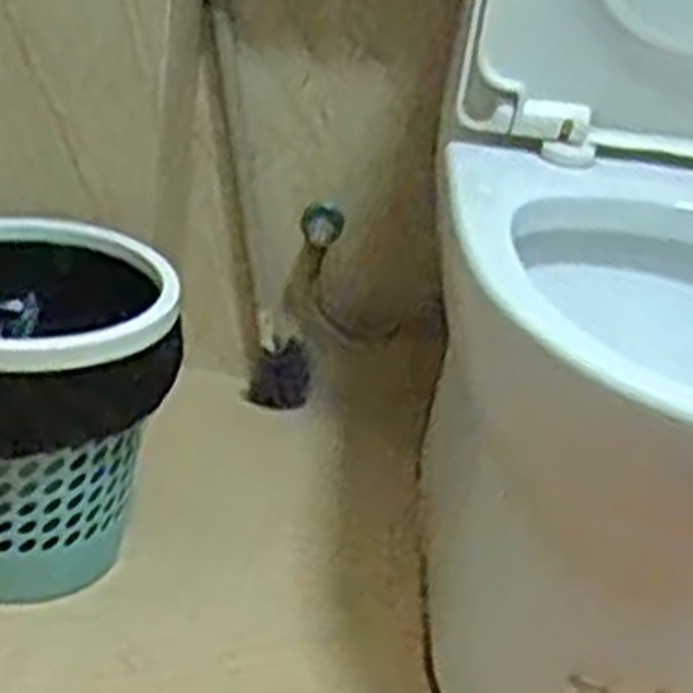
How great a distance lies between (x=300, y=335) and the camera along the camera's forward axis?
140.4cm

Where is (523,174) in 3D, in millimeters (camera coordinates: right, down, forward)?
(149, -145, 1058)

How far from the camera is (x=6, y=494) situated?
977mm

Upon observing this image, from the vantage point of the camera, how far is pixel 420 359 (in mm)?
1407

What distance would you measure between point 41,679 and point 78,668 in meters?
0.03

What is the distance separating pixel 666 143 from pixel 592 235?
11.7 centimetres

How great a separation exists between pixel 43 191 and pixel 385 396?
0.48m

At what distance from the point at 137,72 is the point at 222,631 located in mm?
533

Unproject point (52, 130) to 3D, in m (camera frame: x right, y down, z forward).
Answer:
(-0.279, -0.204, 1.137)

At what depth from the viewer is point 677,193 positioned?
1.04 metres

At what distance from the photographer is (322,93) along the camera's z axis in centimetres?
129.4

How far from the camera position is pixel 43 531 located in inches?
39.34

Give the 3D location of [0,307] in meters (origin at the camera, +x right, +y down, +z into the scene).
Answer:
(-0.318, -0.036, 1.090)

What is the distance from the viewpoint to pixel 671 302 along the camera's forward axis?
995 millimetres

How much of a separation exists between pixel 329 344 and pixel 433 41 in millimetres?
363

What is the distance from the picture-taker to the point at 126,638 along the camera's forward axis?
102.8 cm

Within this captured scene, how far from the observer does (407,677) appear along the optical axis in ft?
3.36
